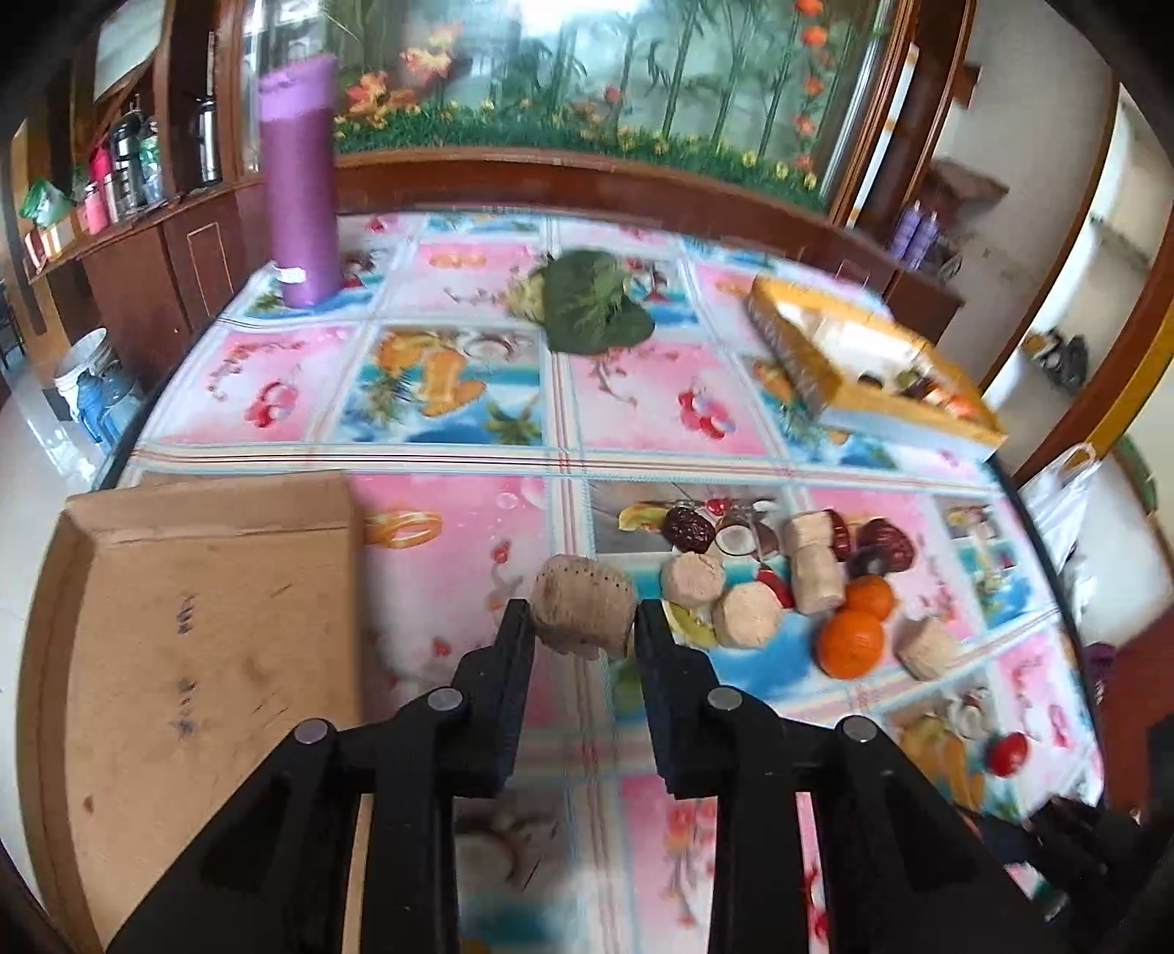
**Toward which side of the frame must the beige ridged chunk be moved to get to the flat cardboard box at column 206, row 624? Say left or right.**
left

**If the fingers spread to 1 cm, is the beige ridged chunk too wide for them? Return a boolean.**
True

